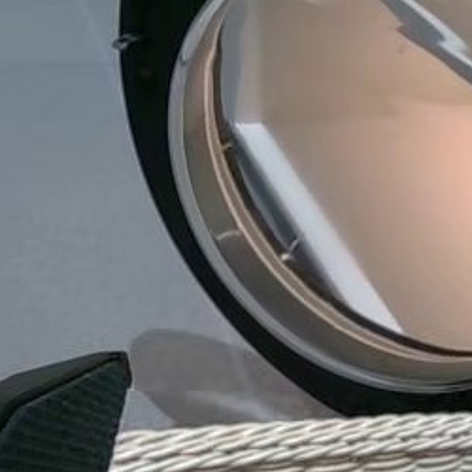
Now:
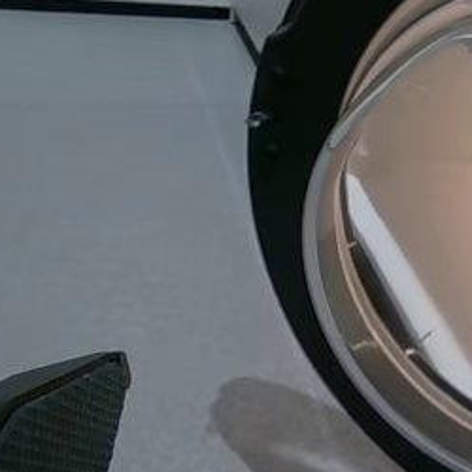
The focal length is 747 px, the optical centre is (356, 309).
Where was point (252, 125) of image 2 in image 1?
[121, 49]
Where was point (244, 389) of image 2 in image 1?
[151, 335]
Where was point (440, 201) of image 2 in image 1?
[307, 109]
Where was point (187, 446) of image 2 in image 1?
hidden
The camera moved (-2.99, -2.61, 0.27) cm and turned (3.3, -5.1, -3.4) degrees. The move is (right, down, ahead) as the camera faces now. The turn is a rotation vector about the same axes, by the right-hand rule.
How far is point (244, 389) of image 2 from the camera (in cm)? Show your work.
Match in image 1: (151, 335)
Lens distortion: small
With the camera's turn undone = (151, 335) rotated by (-3.3, 5.1, 3.4) degrees = (218, 367)
Shift in x = 218 − 244 = -26 px
Pixels from centre = 218 − 356 = -138 px
Depth = (focal length × move right − pixels from centre × move ahead) / shift = (747 × (-2.99) − (-138) × 0.27) / (-26) = (-2233.53 − (-37.26)) / (-26) = -2196.27 / (-26) = 84.5 cm
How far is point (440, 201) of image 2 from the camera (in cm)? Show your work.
Match in image 1: (307, 109)
Lens distortion: small
With the camera's turn undone = (307, 109) rotated by (-3.3, 5.1, 3.4) degrees = (384, 154)
Shift in x = 384 − 440 = -56 px
Pixels from centre = 384 − 356 = 28 px
Depth = (focal length × move right − pixels from centre × move ahead) / shift = (747 × (-2.99) − 28 × 0.27) / (-56) = (-2233.53 − 7.56) / (-56) = -2241.09 / (-56) = 40.0 cm
